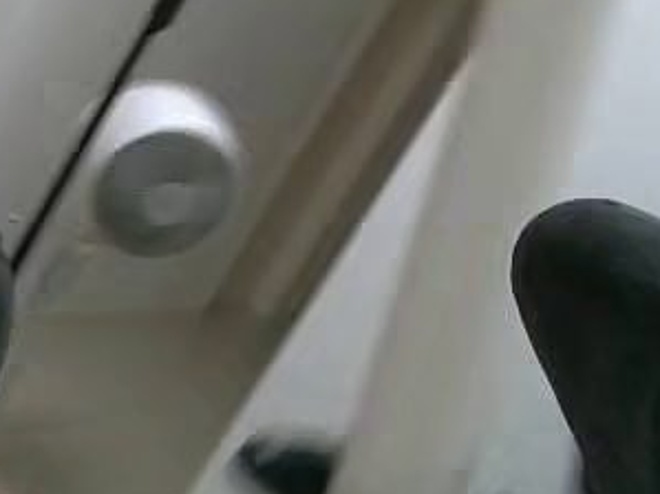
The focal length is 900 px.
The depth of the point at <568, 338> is 3.6 inches.
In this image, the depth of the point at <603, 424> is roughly 3.4 inches.
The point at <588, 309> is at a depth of 3.4 inches.
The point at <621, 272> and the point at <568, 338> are 0.4 inches apart.
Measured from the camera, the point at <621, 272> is 3.3 inches away.
